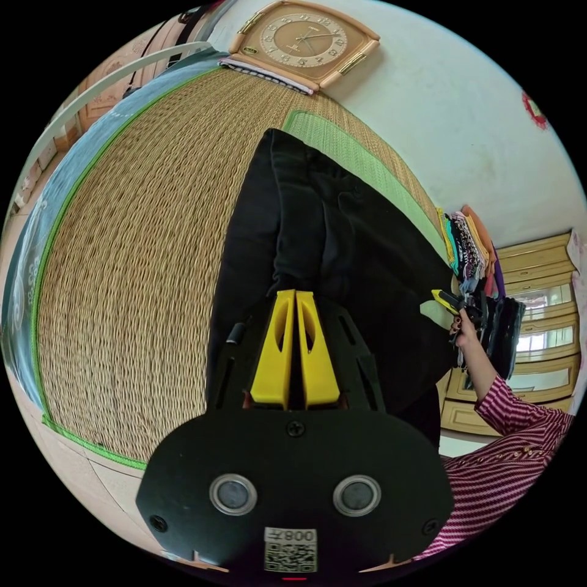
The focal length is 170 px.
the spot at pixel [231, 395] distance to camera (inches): 2.4
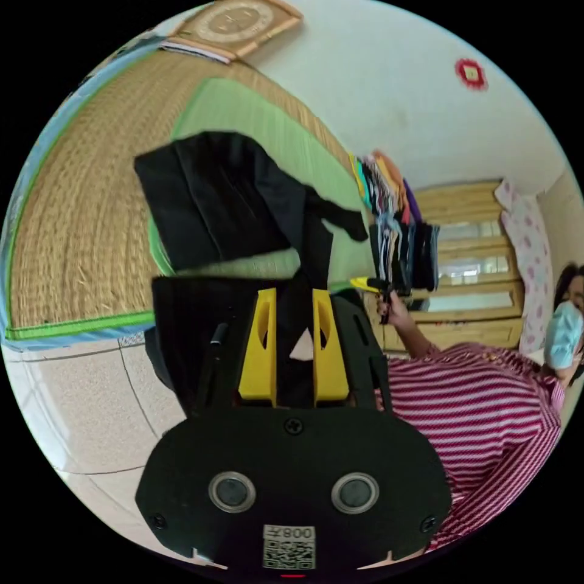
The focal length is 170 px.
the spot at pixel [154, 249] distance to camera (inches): 6.2
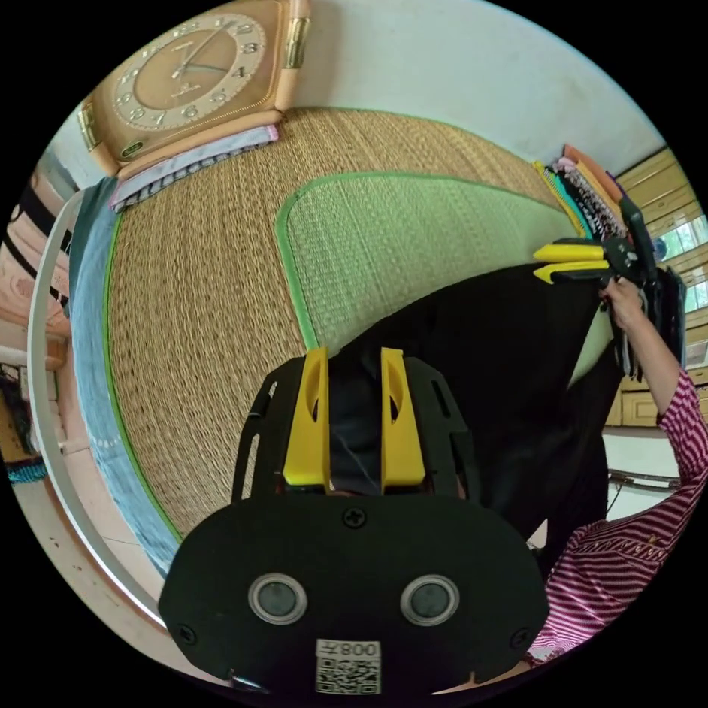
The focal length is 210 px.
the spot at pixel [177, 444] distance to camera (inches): 6.1
